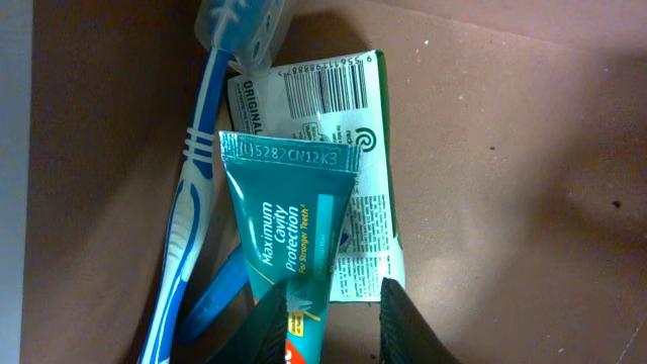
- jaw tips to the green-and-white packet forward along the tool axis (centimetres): 3.4
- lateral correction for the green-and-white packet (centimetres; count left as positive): +0.1
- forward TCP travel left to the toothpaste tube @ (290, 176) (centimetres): 1.2
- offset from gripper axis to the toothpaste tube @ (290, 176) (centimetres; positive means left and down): [+0.8, -3.4]
